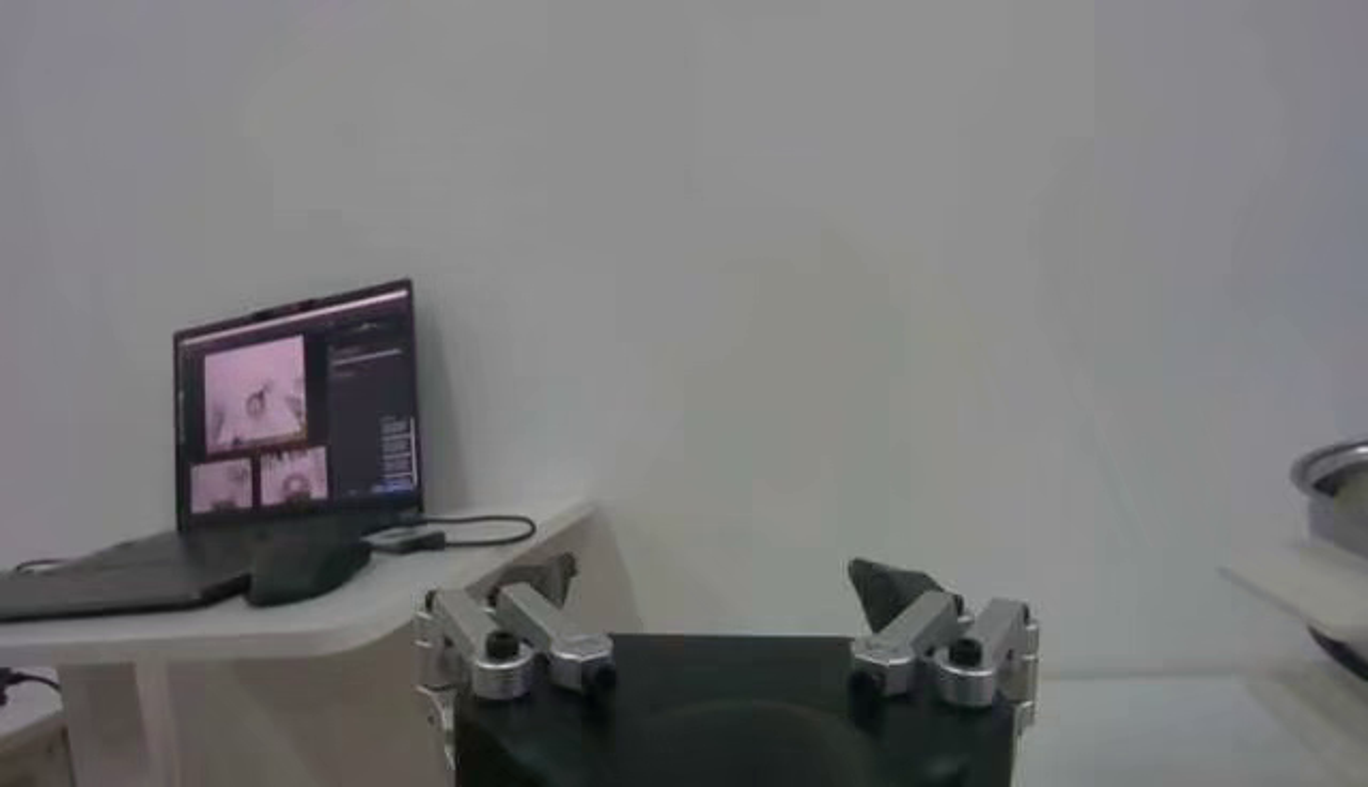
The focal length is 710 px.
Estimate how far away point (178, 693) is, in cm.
86.1
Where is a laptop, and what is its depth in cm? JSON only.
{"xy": [296, 375], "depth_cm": 77.0}
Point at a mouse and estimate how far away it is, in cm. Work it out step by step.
Location: (302, 569)
Edge pixels: (251, 576), (363, 565)
Size in the image = √((363 - 251)² + (576 - 565)²) = 113 px
Real size ≈ 7.3 cm
Distance from the camera = focal length · real size / size in the image = 710 · 7.3 / 113 = 45.9 cm
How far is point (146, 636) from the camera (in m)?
0.43
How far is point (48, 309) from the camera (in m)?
0.91
